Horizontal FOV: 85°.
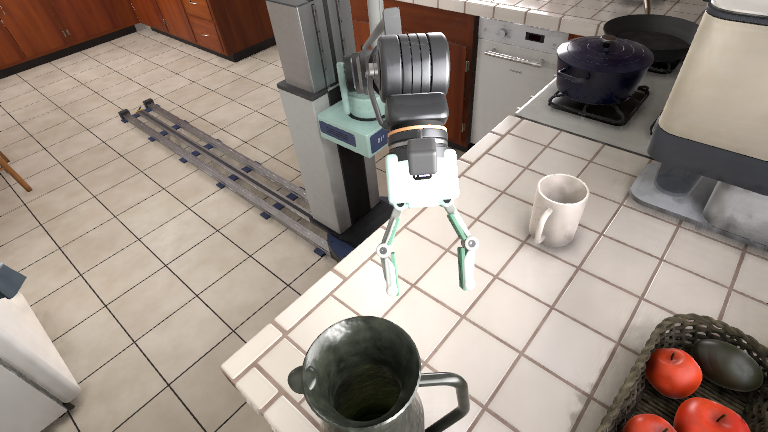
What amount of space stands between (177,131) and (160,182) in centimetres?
56.4

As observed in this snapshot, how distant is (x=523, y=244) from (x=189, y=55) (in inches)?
168.12

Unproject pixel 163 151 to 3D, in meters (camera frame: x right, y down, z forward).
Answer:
(-1.520, -0.445, 2.905)

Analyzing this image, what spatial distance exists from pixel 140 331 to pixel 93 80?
3118 mm

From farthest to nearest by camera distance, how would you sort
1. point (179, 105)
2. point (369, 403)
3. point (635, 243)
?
point (179, 105) > point (635, 243) > point (369, 403)

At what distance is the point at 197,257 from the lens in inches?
84.74

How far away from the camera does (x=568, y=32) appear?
1.722 meters

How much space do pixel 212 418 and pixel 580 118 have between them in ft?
5.260

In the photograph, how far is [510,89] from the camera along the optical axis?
213.8cm

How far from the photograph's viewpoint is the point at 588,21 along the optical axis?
5.452 feet

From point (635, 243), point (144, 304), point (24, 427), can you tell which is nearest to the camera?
point (635, 243)

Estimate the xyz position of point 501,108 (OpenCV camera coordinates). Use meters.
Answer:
(0.624, -0.571, 2.237)

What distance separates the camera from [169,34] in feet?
14.820

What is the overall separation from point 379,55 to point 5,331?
1.574 metres

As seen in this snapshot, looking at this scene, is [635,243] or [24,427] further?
[24,427]

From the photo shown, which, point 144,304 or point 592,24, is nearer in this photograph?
point 592,24

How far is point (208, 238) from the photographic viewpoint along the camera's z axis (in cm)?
224.7

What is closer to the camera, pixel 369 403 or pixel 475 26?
pixel 369 403

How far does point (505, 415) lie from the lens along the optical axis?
0.619 m

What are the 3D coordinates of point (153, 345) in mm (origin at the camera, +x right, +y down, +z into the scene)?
(-984, 553, 1798)

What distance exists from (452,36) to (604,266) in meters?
1.685

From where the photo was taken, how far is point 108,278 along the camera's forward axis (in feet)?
6.874

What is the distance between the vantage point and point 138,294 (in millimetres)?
2007
